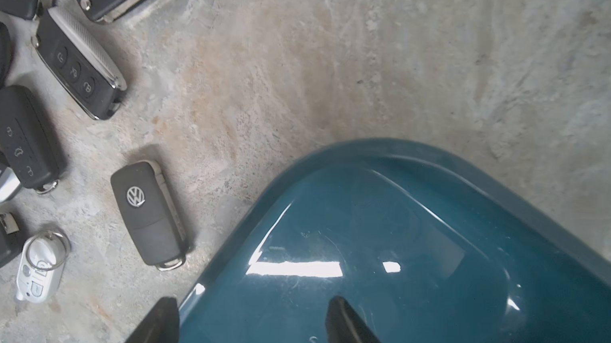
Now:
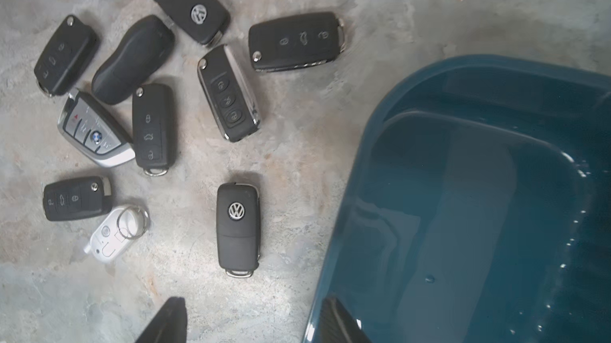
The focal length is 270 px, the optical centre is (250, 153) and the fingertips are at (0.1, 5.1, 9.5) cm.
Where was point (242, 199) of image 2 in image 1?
[137, 180]
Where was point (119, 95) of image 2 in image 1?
out of view
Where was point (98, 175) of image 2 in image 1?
out of view
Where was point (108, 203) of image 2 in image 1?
[18, 239]
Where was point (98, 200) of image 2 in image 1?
[1, 241]
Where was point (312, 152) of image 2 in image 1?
[200, 94]
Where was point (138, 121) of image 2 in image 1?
[2, 139]
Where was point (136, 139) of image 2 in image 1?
[9, 159]
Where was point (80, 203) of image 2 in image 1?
out of view
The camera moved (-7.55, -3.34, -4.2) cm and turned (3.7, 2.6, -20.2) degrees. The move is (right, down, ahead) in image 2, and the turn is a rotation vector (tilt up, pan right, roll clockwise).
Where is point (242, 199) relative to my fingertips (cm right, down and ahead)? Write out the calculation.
Same point in image 1: (137, 180)
Lens distortion: small
Without the rotation = (137, 180) rotated by (-3.7, -2.6, 20.2) degrees = (117, 154)
Parallax in x = 117 - 242 = -125 px
Pixels from centre = 117 - 250 = -133 px
Depth = (focal length * move right - pixels from centre * move ahead) / parallax = (270 * (-7.55) - (-133) * (-4.2)) / (-125) = (-2038.5 - 558.6) / (-125) = -2597.1 / (-125) = 20.8 cm
Right of the camera ~ -0.6 cm
Down from the camera ~ 3.3 cm
From the fingertips = (right, down, depth) - fingertips = (-0.6, 3.3, 20.8) - (0.1, 5.1, 9.5) = (-0.7, -1.8, 11.3) cm
If I closed now, would that point be between the fingertips? no
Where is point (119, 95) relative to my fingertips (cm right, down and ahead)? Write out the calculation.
Same point in image 1: out of view, so can't triangulate
Estimated depth ~ 22.9 cm
Right of the camera ~ -11.1 cm
Down from the camera ~ -4.7 cm
From the fingertips = (right, down, depth) - fingertips = (-11.1, -4.7, 22.9) - (0.1, 5.1, 9.5) = (-11.2, -9.8, 13.4) cm
If I closed now, would that point be between the fingertips? no
